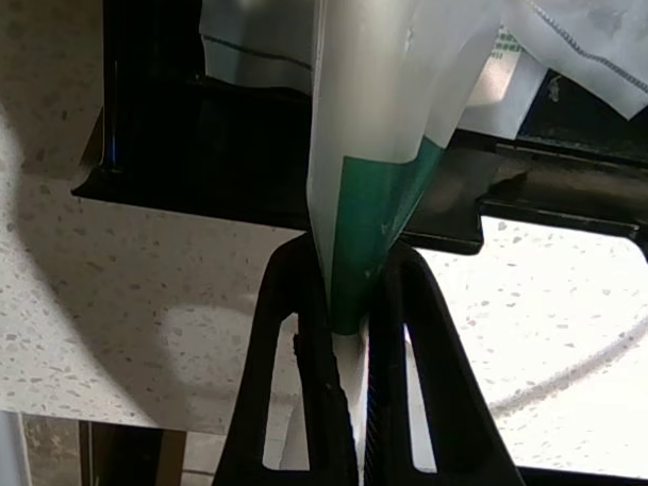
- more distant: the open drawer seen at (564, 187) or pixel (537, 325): pixel (537, 325)
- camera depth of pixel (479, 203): 0.159m
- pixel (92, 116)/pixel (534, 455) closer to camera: pixel (92, 116)
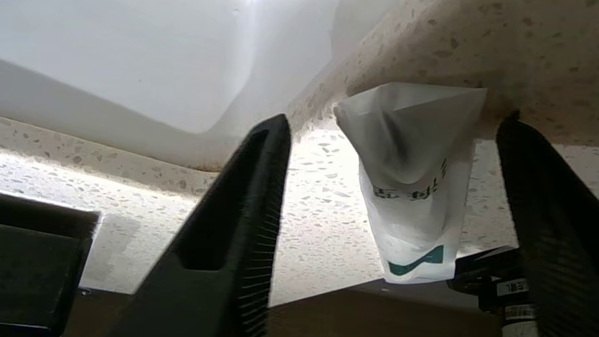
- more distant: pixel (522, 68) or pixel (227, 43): pixel (227, 43)
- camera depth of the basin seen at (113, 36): 0.214m
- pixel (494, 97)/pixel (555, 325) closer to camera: pixel (555, 325)
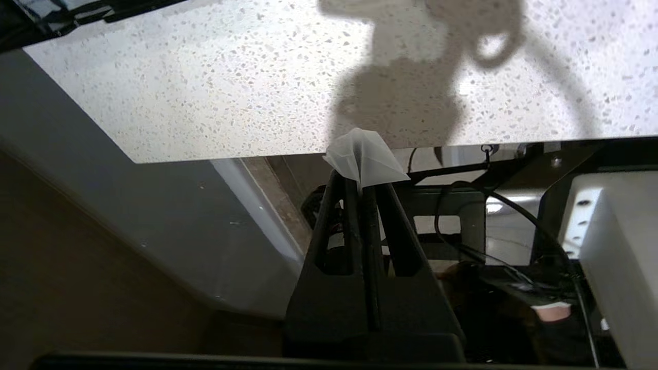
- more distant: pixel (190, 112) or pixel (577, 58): pixel (190, 112)
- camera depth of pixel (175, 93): 0.319m
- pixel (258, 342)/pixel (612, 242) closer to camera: pixel (612, 242)
